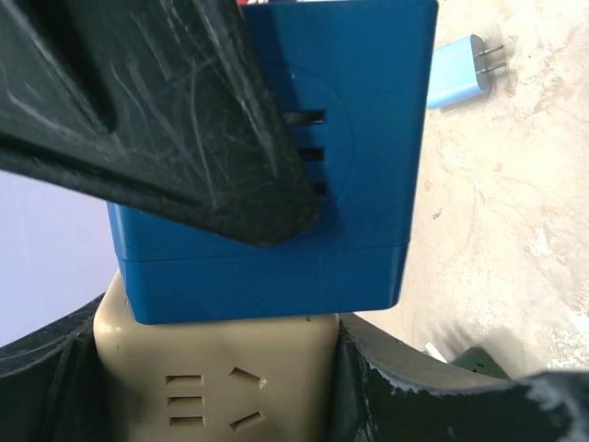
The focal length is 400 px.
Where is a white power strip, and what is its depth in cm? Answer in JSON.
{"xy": [213, 381], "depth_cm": 9.0}
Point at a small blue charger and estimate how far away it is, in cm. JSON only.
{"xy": [459, 78], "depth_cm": 28.9}
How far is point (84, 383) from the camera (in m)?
0.09
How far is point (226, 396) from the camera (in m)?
0.09
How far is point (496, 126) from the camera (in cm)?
29.8
